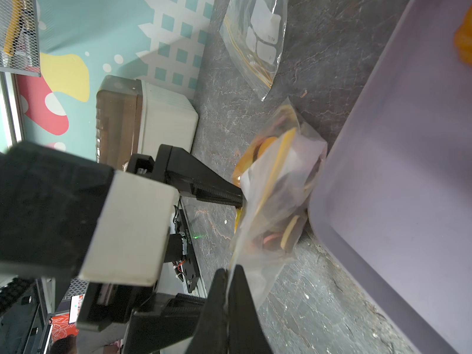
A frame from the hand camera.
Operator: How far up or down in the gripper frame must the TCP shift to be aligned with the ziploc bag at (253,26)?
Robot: 127 millimetres up
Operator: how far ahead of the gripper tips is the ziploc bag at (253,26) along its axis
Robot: 227 millimetres
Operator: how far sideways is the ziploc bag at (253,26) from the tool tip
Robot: 31 millimetres to the right
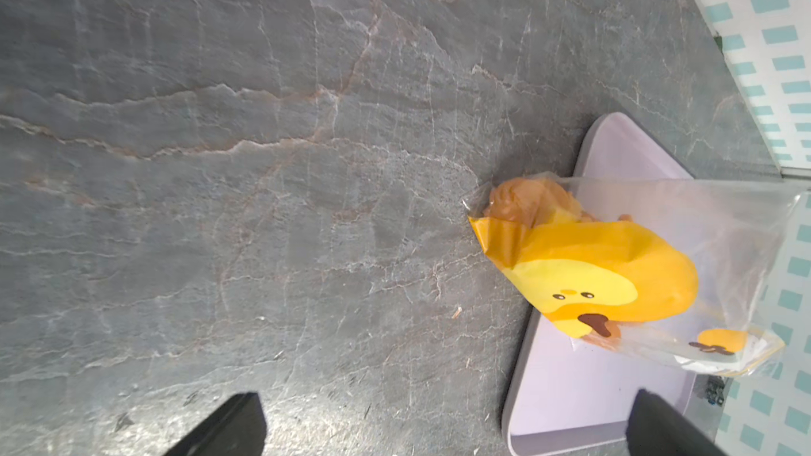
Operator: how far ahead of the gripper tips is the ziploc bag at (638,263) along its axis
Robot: 91 millimetres
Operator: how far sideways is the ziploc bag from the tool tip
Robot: 95 millimetres to the right
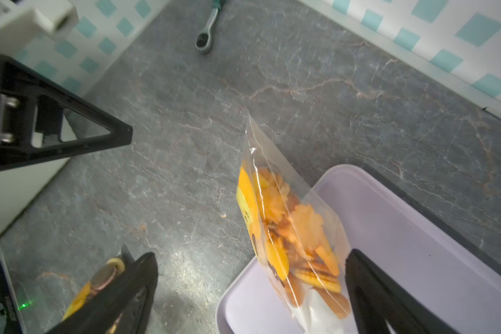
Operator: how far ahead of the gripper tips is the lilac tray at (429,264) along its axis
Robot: 83 millimetres
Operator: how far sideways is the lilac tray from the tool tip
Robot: 208 millimetres to the right
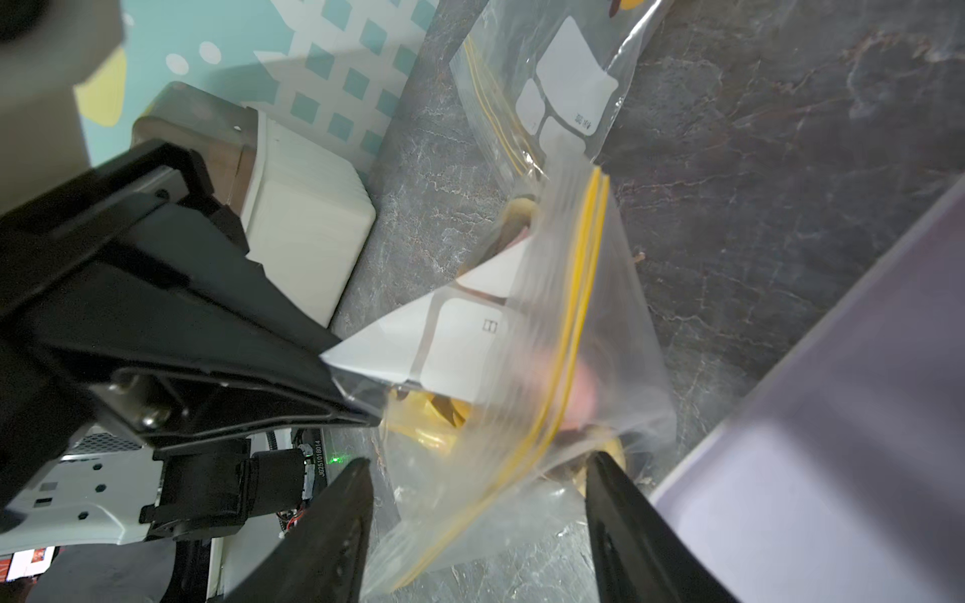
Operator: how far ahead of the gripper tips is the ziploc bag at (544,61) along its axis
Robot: 158 millimetres
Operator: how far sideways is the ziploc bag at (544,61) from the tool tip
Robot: 37 millimetres to the right
